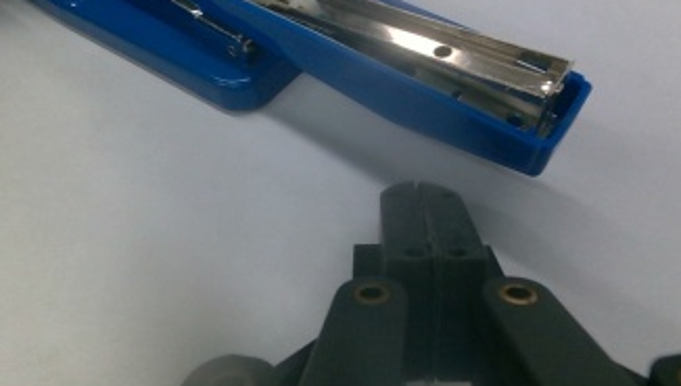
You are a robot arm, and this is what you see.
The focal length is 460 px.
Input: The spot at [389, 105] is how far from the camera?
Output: 110 millimetres.
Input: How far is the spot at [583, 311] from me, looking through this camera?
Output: 103 millimetres.
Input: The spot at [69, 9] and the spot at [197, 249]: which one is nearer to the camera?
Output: The spot at [197, 249].
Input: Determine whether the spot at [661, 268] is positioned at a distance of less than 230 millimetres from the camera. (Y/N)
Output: Y.
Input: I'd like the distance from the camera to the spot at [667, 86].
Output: 139 millimetres.
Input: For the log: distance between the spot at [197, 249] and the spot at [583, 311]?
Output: 97 millimetres.
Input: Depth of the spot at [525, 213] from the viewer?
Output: 118 millimetres.
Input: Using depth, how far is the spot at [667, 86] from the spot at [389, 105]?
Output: 99 millimetres.
